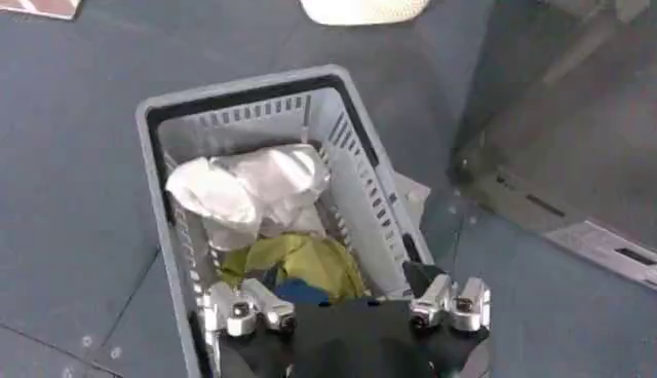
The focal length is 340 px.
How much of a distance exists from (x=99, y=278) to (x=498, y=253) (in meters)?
0.752

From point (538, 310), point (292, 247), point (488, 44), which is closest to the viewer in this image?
point (292, 247)

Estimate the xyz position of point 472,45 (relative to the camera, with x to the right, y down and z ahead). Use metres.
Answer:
(0.381, -0.374, 0.876)

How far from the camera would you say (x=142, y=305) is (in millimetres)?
576

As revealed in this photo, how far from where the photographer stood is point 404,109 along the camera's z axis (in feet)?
2.568

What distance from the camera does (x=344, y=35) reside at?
84.4 centimetres

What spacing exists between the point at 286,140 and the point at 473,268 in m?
0.440

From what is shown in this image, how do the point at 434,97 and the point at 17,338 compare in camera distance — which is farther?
the point at 434,97

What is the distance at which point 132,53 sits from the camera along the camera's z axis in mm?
759

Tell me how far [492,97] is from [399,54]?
0.813 ft

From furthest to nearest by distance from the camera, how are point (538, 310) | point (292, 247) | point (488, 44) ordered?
point (488, 44) > point (538, 310) > point (292, 247)

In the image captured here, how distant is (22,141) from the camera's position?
25.98 inches

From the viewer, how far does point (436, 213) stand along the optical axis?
27.59 inches

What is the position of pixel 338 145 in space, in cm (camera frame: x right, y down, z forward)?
(2.0, -7.2, 55.8)

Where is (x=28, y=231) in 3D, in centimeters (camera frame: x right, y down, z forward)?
(-53.4, 7.6, 60.2)

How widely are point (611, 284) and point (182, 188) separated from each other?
82.9 centimetres

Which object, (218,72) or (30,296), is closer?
(30,296)

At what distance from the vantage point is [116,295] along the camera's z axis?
578mm

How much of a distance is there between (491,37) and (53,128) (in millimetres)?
1048

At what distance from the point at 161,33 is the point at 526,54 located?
3.002ft

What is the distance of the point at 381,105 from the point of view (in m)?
0.779

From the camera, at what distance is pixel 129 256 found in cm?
60.5

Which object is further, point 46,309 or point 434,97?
point 434,97
